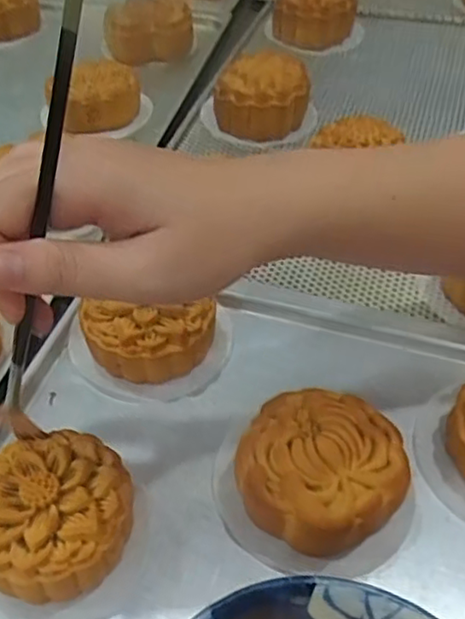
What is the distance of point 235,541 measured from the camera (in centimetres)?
30.2

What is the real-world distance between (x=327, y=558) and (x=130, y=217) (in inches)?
7.14

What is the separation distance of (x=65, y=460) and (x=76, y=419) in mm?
59

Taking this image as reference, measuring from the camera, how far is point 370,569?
11.76 inches

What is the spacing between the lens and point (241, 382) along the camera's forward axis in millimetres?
371

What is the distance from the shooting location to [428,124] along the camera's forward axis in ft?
2.230

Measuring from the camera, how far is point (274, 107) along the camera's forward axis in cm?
52.7

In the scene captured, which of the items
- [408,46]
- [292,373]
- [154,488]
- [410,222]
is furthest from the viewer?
[408,46]

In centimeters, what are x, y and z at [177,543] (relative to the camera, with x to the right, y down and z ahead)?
(-2.6, 11.1, 30.0)

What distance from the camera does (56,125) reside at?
203 millimetres

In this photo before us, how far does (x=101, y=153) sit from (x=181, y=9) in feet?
1.604

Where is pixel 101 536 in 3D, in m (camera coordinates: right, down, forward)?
(-0.056, 0.098, 0.270)

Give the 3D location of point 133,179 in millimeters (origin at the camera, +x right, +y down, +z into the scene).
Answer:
(-35, -45, 226)

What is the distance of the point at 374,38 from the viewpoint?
688mm

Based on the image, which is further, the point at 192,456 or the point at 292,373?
the point at 292,373

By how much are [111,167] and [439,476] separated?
0.732 ft

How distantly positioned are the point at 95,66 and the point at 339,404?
399 mm

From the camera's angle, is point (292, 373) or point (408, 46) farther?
point (408, 46)

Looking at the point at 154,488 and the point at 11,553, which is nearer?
the point at 11,553

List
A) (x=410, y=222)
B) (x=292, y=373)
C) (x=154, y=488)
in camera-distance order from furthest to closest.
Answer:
1. (x=292, y=373)
2. (x=154, y=488)
3. (x=410, y=222)

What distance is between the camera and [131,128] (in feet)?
1.852

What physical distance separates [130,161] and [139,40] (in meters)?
0.465

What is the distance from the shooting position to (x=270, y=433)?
0.307 meters
